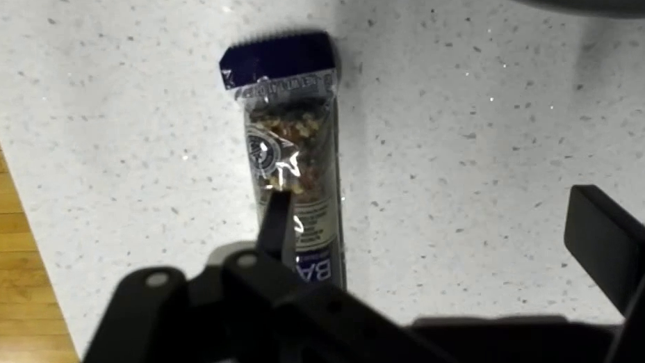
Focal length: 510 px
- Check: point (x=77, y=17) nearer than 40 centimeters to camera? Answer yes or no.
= Yes
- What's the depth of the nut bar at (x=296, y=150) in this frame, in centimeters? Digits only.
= 20.3
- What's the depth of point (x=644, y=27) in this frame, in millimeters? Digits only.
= 187
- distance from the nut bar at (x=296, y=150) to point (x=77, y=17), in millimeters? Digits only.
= 102
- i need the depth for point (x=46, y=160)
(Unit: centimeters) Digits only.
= 23.3
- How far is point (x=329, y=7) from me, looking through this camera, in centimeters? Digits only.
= 19.2
